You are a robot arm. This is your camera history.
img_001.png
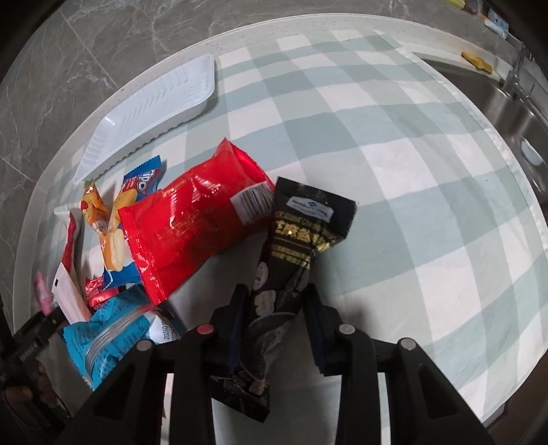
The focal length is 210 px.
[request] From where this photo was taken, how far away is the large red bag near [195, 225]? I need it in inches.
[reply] 4.8 in
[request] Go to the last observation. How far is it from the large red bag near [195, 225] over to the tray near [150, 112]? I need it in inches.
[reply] 11.4 in
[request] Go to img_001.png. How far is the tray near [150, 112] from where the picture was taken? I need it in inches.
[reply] 10.3 in
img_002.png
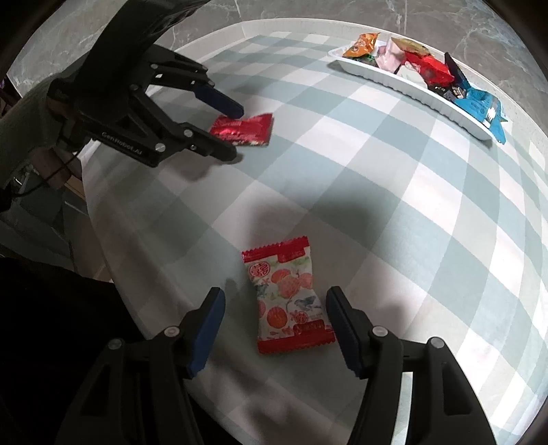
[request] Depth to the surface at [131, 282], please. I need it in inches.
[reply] 5.7 in
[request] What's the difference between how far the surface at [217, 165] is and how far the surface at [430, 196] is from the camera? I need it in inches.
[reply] 1.9 in
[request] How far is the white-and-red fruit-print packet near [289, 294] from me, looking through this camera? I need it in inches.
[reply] 4.5 in
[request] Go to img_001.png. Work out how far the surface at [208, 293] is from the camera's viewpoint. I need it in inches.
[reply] 5.3 in
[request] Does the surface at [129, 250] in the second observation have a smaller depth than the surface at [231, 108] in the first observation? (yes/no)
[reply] Yes
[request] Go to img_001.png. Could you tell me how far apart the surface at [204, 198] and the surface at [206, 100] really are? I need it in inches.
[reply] 5.8 in
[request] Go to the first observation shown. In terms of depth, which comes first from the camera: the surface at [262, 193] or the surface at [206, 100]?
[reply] The surface at [262, 193]
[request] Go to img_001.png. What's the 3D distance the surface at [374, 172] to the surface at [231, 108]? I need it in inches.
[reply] 6.8 in
